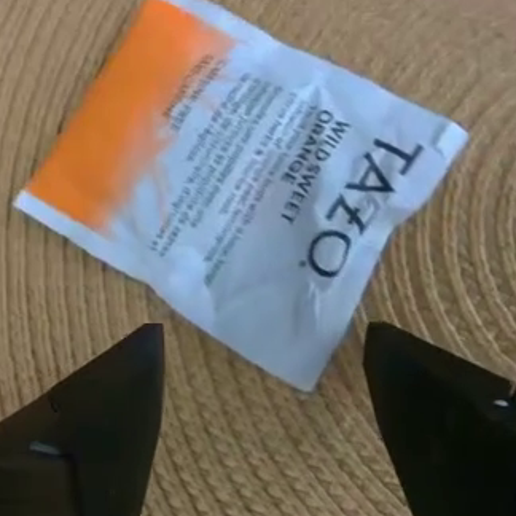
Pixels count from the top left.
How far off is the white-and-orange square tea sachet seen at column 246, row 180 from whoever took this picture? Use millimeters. 116
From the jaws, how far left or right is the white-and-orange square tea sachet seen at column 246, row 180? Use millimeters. 6 to the left
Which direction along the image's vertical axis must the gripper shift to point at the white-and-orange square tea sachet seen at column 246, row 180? up
